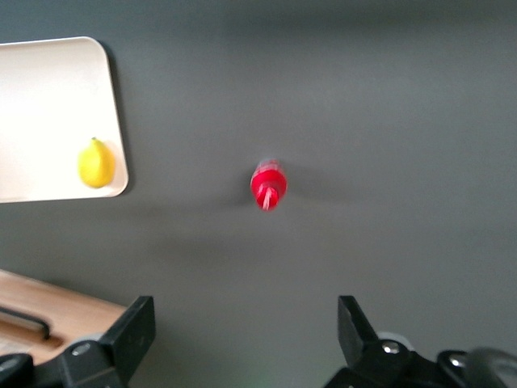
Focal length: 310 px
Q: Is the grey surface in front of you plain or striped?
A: Plain
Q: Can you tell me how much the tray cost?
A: I can't tell from the photo.
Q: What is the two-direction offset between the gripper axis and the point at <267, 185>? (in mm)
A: 16 to the right, 31 up
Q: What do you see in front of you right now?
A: I see a grey surface with a small red bottle-like object, a pale tray holding a yellow fruit-like item, and part of a wooden object with a dark handle, with my black gripper fingers at the bottom.
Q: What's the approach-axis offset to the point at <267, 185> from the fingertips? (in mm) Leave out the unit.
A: 268
